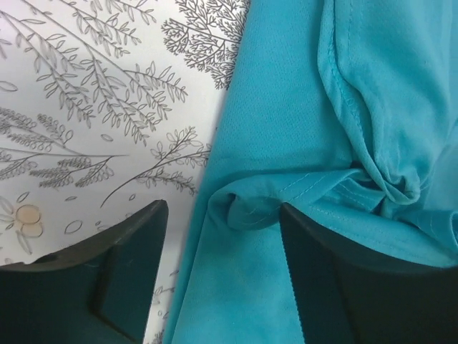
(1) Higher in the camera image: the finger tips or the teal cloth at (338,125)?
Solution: The teal cloth at (338,125).
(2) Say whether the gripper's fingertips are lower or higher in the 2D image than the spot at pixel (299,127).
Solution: Lower.
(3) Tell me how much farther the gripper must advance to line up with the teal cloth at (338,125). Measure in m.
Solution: 0.048 m.
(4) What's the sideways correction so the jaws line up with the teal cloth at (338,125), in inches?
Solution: Right 2.7 in.
